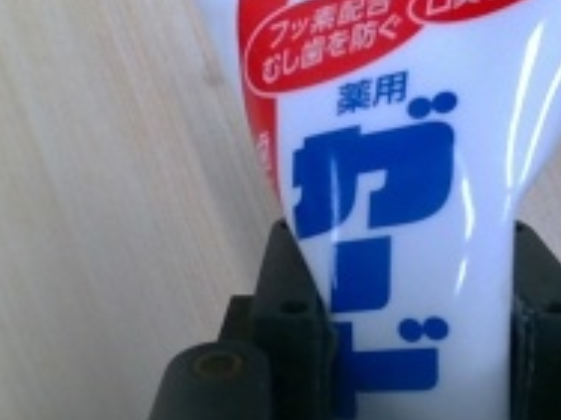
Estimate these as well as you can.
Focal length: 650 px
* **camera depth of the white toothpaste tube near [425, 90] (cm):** 8
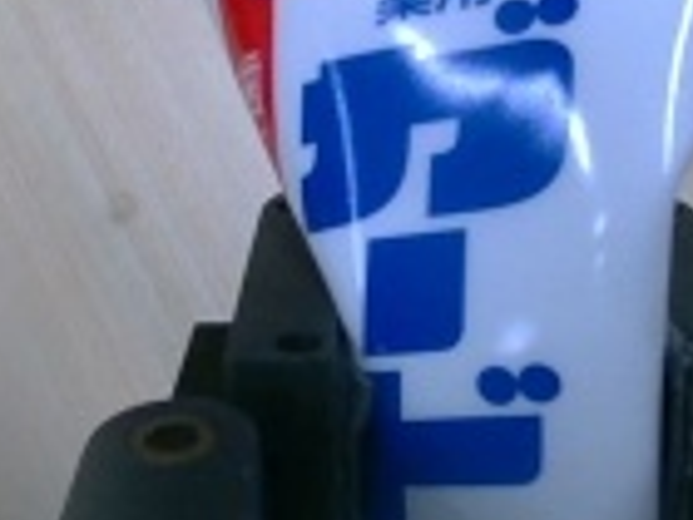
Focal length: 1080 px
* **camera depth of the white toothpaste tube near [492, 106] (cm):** 8
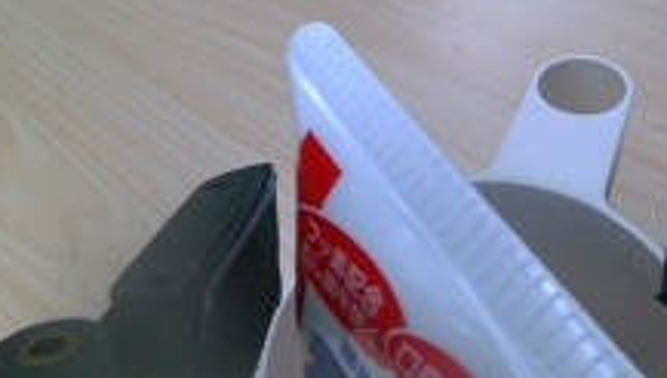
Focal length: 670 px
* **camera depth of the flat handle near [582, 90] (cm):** 15
